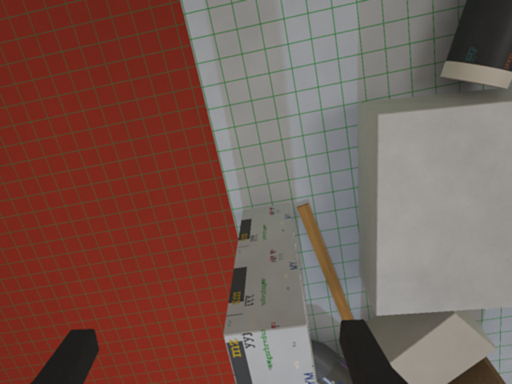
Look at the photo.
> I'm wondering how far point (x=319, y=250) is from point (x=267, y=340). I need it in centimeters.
23.3 cm
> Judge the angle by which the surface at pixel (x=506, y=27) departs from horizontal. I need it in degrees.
10 degrees
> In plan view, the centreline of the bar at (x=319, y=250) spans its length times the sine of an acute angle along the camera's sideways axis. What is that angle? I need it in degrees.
27 degrees
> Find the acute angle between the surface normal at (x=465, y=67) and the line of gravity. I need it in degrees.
48 degrees
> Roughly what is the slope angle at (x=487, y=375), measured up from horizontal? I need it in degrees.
89 degrees
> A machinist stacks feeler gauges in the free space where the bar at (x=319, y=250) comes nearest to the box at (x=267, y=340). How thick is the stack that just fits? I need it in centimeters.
0.9 cm
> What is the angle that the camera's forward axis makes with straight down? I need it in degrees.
21 degrees
